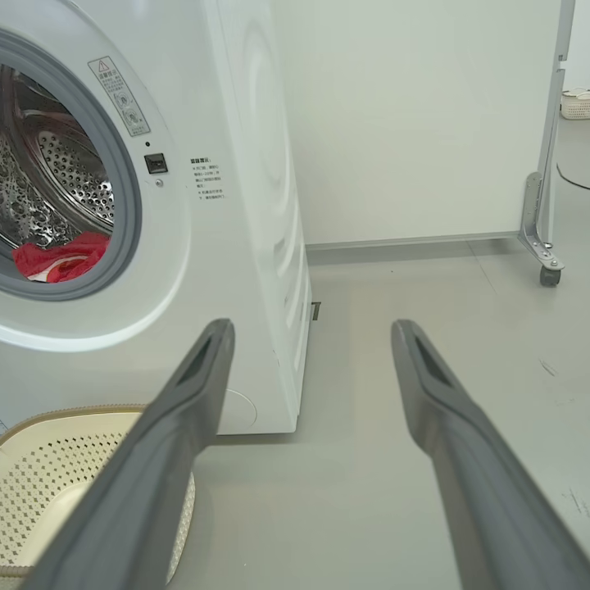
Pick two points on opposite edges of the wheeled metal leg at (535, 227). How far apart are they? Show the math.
Physical span ≈ 25.5 cm
Endpoints: (525, 186), (550, 286)
Span in pixels = √((550 - 525)² + (286 - 186)²) = 103 px
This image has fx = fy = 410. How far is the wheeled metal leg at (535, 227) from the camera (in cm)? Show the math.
Depth = focal length × physical span / span in pixels = 410 × 25.5 / 103 = 101.5 cm
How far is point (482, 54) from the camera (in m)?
0.835
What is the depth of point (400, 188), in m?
1.018
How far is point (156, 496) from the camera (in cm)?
6.8
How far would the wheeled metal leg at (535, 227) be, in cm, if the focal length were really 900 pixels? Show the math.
Depth = focal length × physical span / span in pixels = 900 × 25.5 / 103 = 222.8 cm
